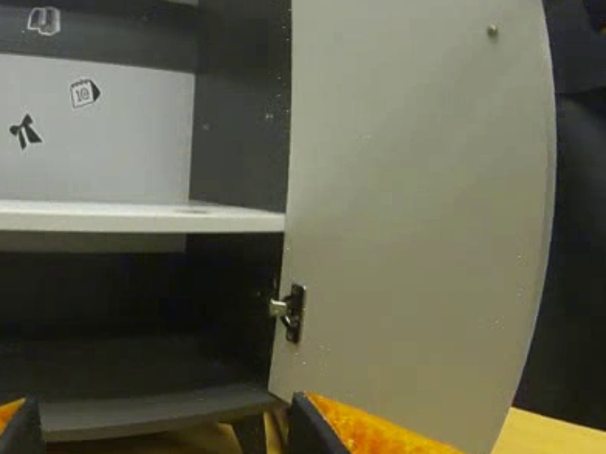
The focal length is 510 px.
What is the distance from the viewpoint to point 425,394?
0.32m

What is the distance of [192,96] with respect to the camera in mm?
656

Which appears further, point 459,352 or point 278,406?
point 278,406

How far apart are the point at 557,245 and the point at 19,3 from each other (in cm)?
122.4

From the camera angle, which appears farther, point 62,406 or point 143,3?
point 143,3

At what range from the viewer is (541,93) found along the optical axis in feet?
0.82

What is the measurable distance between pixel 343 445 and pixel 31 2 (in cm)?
63.6

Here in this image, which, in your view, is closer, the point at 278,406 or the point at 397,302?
the point at 397,302

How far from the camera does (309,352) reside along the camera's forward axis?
0.42m

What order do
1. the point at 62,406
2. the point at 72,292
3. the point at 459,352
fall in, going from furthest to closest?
the point at 72,292 > the point at 62,406 > the point at 459,352

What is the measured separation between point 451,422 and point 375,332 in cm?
9.9

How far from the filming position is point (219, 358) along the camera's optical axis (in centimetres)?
53.3

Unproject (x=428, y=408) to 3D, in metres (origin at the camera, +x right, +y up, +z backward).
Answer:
(0.093, -0.140, -0.316)

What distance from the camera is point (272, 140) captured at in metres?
0.49

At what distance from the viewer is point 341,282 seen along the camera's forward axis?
0.40m

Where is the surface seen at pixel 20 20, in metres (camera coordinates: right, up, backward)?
(-0.336, 0.292, -0.488)

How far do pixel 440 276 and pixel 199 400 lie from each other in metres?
0.26

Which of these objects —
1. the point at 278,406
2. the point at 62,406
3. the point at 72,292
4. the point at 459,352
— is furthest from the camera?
the point at 72,292

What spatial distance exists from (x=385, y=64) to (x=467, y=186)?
12.6cm

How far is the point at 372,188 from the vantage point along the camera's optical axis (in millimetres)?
369

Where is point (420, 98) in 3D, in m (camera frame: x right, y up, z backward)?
(0.085, 0.097, -0.327)

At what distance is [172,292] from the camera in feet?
2.13

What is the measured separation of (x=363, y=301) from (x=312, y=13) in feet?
0.95
